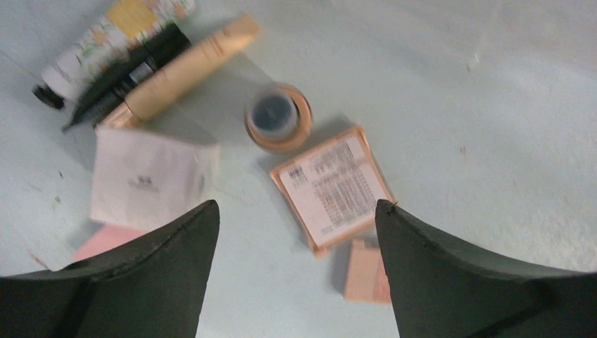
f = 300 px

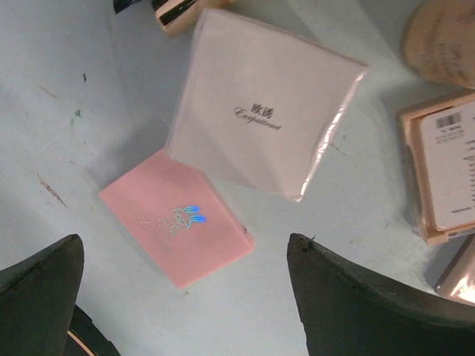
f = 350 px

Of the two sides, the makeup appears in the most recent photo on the right.
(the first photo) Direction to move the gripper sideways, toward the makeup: left.
